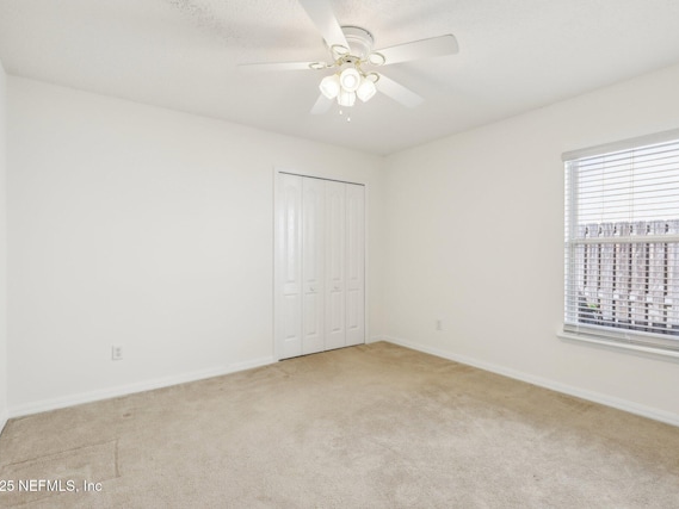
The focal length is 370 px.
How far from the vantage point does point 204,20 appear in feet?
7.07

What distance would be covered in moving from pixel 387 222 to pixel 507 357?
2299mm

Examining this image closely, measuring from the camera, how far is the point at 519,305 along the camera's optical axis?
3503 millimetres

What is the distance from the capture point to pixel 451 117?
359cm

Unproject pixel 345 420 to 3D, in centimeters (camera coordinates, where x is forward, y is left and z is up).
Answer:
(271, -5, -122)

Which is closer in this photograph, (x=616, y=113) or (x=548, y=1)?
(x=548, y=1)

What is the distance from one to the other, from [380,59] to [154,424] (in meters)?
2.84

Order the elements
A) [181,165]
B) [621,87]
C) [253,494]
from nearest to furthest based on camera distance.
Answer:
[253,494]
[621,87]
[181,165]

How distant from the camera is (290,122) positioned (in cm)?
375

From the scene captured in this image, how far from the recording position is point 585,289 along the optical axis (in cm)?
309

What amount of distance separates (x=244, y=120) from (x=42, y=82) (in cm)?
157

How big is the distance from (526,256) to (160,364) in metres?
3.55

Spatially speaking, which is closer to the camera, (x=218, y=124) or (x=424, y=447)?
(x=424, y=447)

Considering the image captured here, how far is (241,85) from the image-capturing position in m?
2.95

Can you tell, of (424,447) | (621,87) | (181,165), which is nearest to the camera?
(424,447)

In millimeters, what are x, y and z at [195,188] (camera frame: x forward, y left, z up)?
(3616, 1390, 635)

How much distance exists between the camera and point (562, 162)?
3165mm

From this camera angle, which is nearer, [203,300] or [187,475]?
[187,475]

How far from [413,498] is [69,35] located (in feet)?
10.9

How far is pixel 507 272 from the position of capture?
360 centimetres

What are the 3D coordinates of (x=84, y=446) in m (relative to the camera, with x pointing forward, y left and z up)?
(2.39, 1.61, -1.21)

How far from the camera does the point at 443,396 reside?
3.12m

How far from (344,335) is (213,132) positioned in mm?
2805
